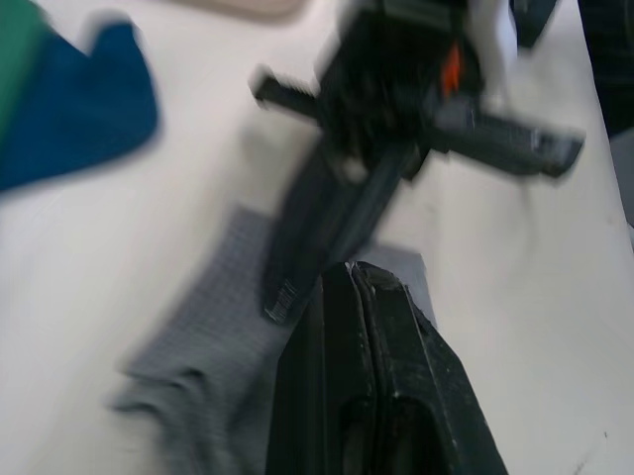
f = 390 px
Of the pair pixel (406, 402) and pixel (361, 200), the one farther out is pixel (361, 200).
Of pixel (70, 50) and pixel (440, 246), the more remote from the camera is pixel (70, 50).
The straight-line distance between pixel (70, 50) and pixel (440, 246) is 9.0 in.
